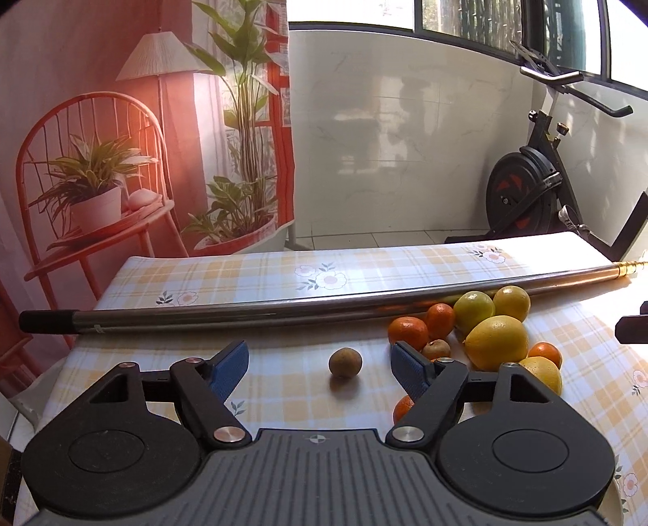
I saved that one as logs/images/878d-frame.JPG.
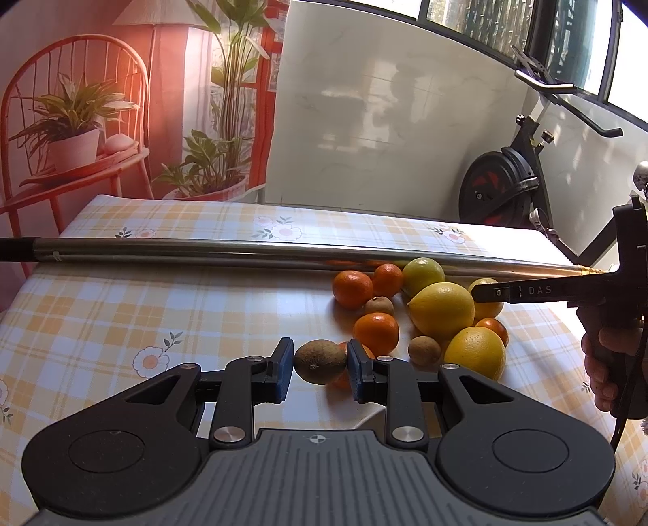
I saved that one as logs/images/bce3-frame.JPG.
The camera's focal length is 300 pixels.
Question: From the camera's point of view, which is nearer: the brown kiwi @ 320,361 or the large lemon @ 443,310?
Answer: the brown kiwi

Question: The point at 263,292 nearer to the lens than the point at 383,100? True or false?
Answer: true

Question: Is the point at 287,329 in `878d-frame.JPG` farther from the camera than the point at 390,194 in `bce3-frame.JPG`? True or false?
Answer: false

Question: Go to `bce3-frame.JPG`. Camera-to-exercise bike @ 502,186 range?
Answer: 108.1 cm

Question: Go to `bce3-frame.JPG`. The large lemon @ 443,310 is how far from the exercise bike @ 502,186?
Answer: 114.8 cm

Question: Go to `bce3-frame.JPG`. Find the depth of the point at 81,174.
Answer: 54.3 cm

